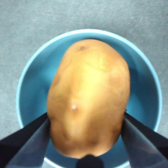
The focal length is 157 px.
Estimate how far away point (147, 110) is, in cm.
13.8
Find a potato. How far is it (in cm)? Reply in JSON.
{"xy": [88, 98], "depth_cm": 9.1}
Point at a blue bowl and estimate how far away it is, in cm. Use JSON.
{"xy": [32, 80], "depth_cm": 14.8}
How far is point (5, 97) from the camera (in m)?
0.200
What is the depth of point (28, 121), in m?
0.141
